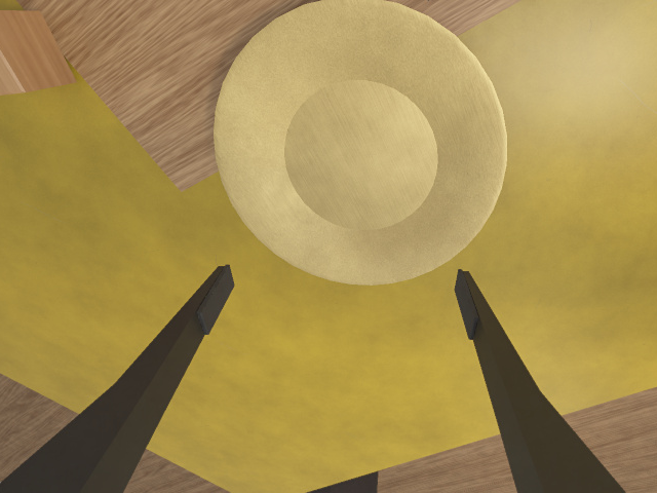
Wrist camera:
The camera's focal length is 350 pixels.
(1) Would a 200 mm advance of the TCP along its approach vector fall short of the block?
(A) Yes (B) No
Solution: (B) No
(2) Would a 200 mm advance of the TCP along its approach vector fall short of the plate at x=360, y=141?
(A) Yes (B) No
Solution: (B) No
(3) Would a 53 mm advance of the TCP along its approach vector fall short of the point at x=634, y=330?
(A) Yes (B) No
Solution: (A) Yes
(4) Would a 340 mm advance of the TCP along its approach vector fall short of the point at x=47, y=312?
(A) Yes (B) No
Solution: (B) No
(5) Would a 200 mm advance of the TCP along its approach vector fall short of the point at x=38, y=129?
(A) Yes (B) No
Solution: (B) No
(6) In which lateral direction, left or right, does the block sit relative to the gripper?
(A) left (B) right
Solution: (A) left
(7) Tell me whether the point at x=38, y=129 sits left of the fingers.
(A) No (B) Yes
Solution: (B) Yes
